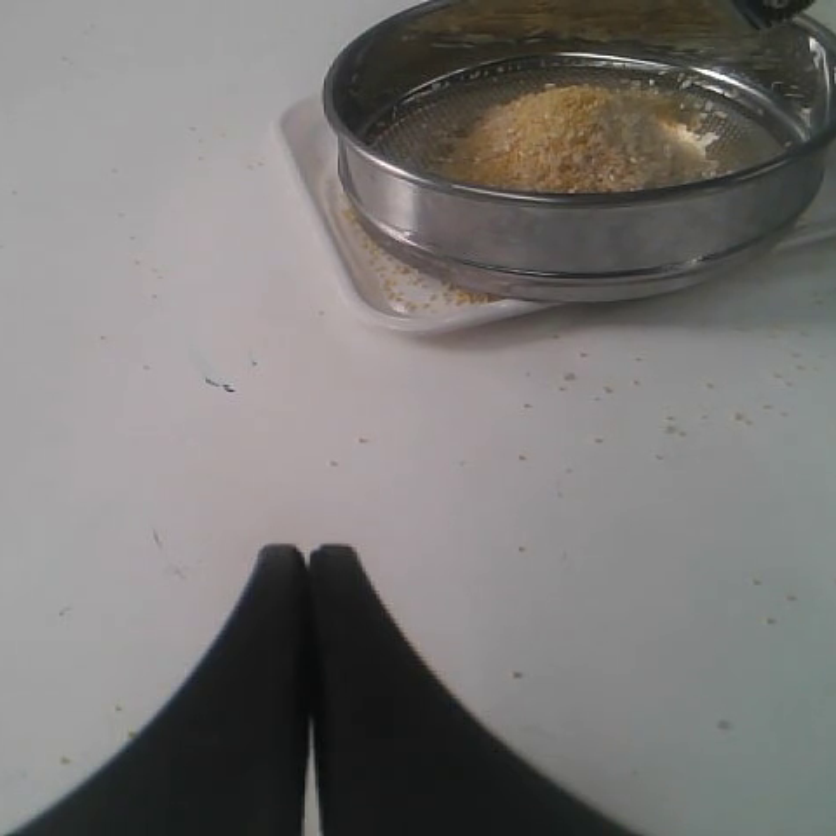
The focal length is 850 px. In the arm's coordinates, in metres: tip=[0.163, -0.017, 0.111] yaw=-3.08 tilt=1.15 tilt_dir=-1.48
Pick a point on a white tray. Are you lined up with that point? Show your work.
White tray: at (391, 295)
Spot straight below the gripper: below the image
Error right in the image ≈ 0.031 m
Error up in the image ≈ 0.211 m
Image right, in the arm's axes = (cos(yaw), sin(yaw)) = (cos(-3.08), sin(-3.08)) = (-0.998, -0.062)
Image up, in the arm's axes = (-sin(yaw), cos(yaw)) = (0.062, -0.998)
Move = error right * image right + error up * image up = 0.031 * (-0.998, -0.062) + 0.211 * (0.062, -0.998) = (-0.018, -0.212) m
Target = tip + move = (0.163, -0.017) + (-0.018, -0.212) = (0.145, -0.229) m
Length of the move = sqrt((-0.018)^2 + (-0.212)^2) = 0.213 m
Lined up (within 0.02 m)? 0.213 >= 0.02, so no
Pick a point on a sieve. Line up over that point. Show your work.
Sieve: at (767, 103)
Spot straight below the gripper: below the image
Error right in the image ≈ 0.205 m
Error up in the image ≈ 0.300 m
Image right, in the arm's axes = (cos(yaw), sin(yaw)) = (cos(-3.08), sin(-3.08)) = (-0.998, -0.062)
Image up, in the arm's axes = (-sin(yaw), cos(yaw)) = (0.062, -0.998)
Move = error right * image right + error up * image up = 0.205 * (-0.998, -0.062) + 0.300 * (0.062, -0.998) = (-0.186, -0.312) m
Target = tip + move = (0.163, -0.017) + (-0.186, -0.312) = (-0.023, -0.329) m
Length of the move = sqrt((-0.186)^2 + (-0.312)^2) = 0.363 m
Lined up before moving (within 0.02 m)? 0.363 >= 0.02, so no
